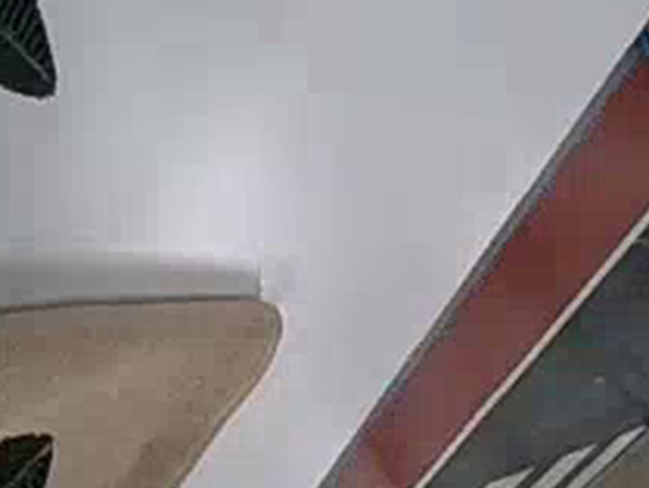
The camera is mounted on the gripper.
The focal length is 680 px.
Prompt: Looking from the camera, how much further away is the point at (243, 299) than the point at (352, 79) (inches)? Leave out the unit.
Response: 2.7

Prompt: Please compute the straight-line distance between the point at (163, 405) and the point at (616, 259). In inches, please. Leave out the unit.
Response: 111.8

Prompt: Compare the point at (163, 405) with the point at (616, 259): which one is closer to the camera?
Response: point at (163, 405)

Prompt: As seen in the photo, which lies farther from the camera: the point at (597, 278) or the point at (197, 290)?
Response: point at (597, 278)

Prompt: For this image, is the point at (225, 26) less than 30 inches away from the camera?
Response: Yes.

